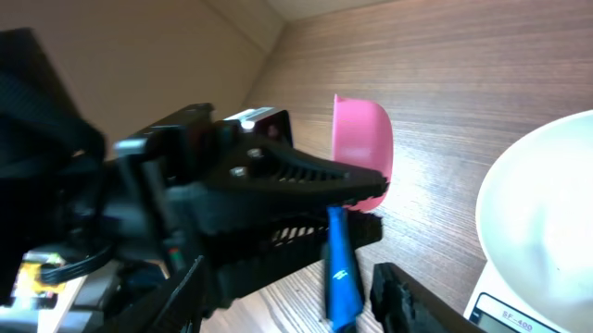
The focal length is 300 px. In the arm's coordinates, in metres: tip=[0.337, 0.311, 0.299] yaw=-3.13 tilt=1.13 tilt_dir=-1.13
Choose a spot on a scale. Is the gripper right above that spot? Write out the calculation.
Scale: at (497, 310)
Spot straight below the gripper: (321, 282)
Gap right in the picture ≈ 0.003 m
Gap up in the picture ≈ 0.009 m (measured in the arm's xy plane; from this camera angle, the point appears below the landing spot)
Picture right, in the arm's axes = (cos(yaw), sin(yaw)) = (cos(-3.13), sin(-3.13)) = (-1.000, -0.012)
Picture up, in the arm's axes = (-sin(yaw), cos(yaw)) = (0.012, -1.000)
Move = gap right × picture right + gap up × picture up = 0.003 × (-1.000, -0.012) + 0.009 × (0.012, -1.000) = (-0.003, -0.009) m
Goal = tip + move = (0.337, 0.311) + (-0.003, -0.009) = (0.334, 0.302) m
Distance to move = √((-0.003)² + (-0.009)²) = 0.009 m
Lined up (within 0.02 m)? 0.009 < 0.02, so yes
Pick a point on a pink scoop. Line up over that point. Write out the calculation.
Pink scoop: at (363, 132)
Spot straight below the gripper: (321, 282)
Gap right in the picture ≈ 0.011 m
Gap up in the picture ≈ 0.075 m
Picture right, in the arm's axes = (cos(yaw), sin(yaw)) = (cos(-3.13), sin(-3.13)) = (-1.000, -0.012)
Picture up, in the arm's axes = (-sin(yaw), cos(yaw)) = (0.012, -1.000)
Move = gap right × picture right + gap up × picture up = 0.011 × (-1.000, -0.012) + 0.075 × (0.012, -1.000) = (-0.010, -0.075) m
Goal = tip + move = (0.337, 0.311) + (-0.010, -0.075) = (0.327, 0.236) m
Distance to move = √((-0.010)² + (-0.075)²) = 0.076 m
Lined up before the move (within 0.02 m)? 0.076 ≥ 0.02, so no
